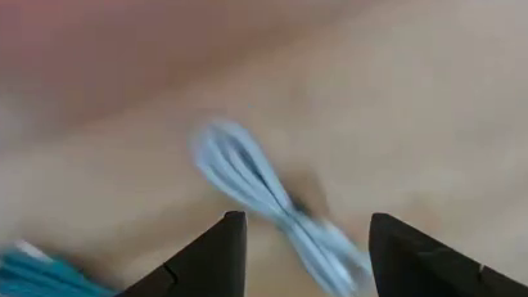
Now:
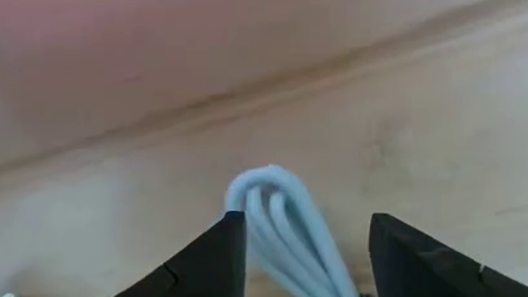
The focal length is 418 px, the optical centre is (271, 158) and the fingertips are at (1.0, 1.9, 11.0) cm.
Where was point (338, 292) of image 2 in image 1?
[275, 199]
